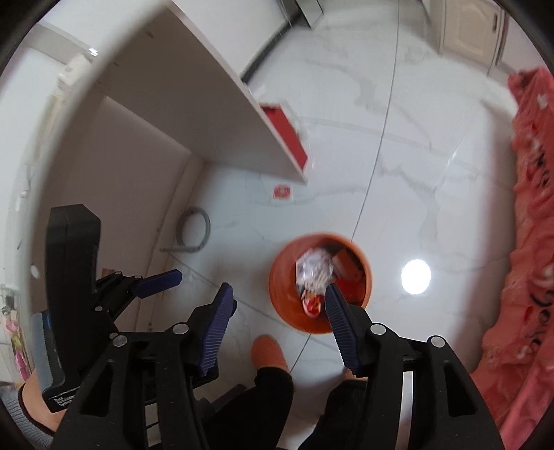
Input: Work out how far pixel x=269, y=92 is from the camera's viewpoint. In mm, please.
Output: 926 mm
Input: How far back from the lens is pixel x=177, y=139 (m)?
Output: 0.734 m
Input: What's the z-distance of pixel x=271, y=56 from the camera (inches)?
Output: 39.4 in
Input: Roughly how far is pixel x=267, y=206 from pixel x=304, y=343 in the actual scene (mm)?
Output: 516 mm
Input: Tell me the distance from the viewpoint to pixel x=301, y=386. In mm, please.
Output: 631 mm
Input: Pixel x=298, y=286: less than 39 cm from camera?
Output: No
